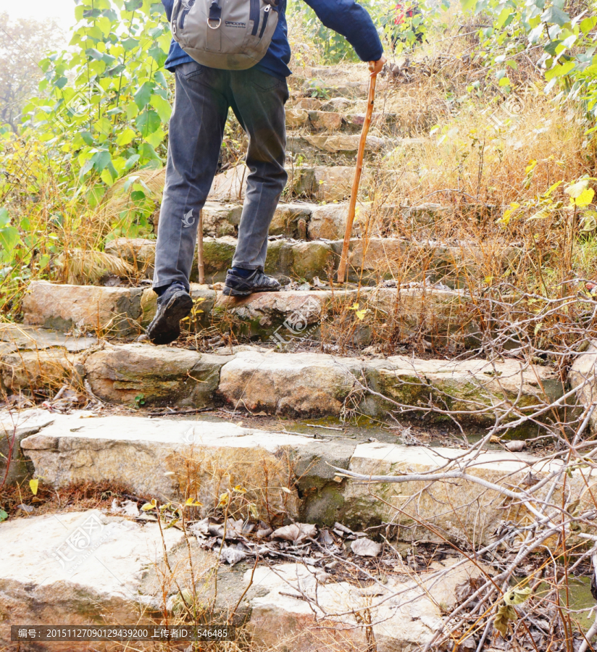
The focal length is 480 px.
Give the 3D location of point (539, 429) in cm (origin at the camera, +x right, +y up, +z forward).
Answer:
(90, -39, 180)

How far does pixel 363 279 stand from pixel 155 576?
1980 mm

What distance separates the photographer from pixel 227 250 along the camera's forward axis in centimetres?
312

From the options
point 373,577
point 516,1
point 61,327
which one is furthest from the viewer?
point 516,1

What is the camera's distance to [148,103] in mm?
3098

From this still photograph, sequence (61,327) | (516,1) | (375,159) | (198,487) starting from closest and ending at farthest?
(198,487)
(61,327)
(516,1)
(375,159)

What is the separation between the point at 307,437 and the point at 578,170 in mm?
2141

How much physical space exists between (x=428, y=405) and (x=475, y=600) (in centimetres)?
79

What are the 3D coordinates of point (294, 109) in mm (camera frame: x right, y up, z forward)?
(-42, 2268, 5043)

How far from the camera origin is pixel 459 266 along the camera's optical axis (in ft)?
7.59

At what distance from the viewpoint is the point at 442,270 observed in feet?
8.75

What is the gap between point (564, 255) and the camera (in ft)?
6.64

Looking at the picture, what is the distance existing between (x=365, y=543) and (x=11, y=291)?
92.6 inches

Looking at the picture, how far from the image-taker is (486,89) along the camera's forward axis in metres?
4.65

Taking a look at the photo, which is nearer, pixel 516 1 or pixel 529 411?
pixel 529 411

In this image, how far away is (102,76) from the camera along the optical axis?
333 centimetres

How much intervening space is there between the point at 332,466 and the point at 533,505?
543mm

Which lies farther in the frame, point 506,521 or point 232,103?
point 232,103

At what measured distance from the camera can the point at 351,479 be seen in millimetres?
1590

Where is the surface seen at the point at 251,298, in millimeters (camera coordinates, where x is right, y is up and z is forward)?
(-254, 145, 2574)

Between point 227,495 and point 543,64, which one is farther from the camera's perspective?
point 543,64

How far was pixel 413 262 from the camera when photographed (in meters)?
2.38

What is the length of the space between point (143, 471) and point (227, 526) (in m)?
0.38
